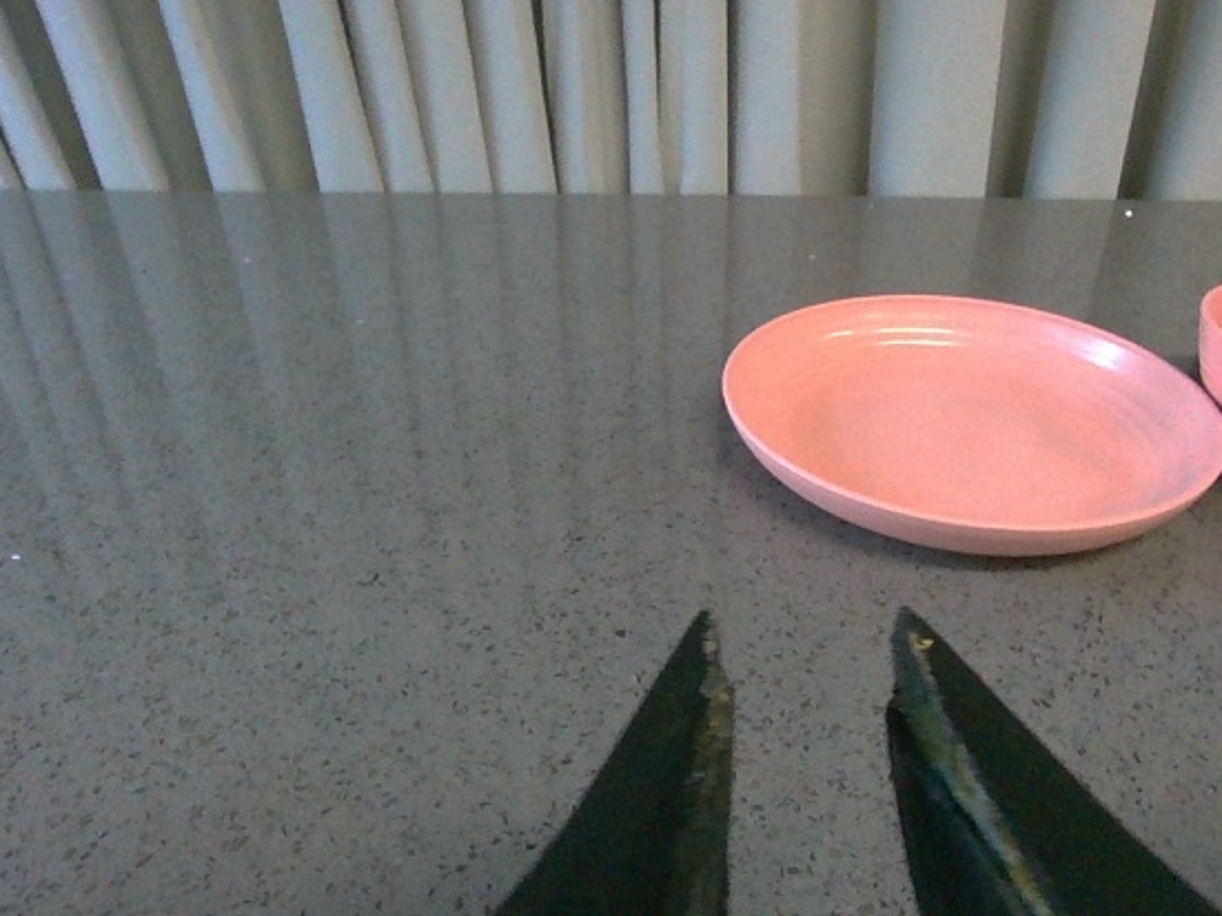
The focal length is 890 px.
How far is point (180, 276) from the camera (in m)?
0.548
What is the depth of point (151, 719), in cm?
24.2
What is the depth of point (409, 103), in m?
0.685
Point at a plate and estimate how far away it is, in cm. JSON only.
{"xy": [954, 422], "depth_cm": 37.9}
